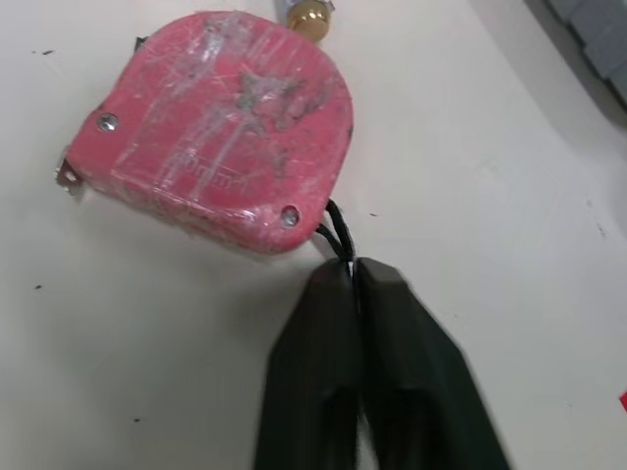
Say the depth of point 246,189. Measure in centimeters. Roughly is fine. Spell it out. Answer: Eight centimetres.
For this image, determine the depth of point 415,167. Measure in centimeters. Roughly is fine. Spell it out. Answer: Eleven centimetres.
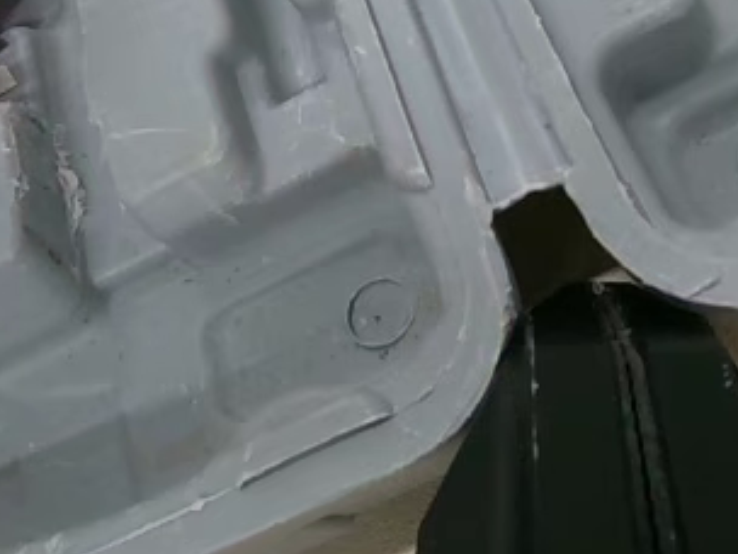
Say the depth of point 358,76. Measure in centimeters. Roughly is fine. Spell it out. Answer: Ten centimetres.
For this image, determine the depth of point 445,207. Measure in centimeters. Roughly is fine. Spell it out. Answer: Nine centimetres.
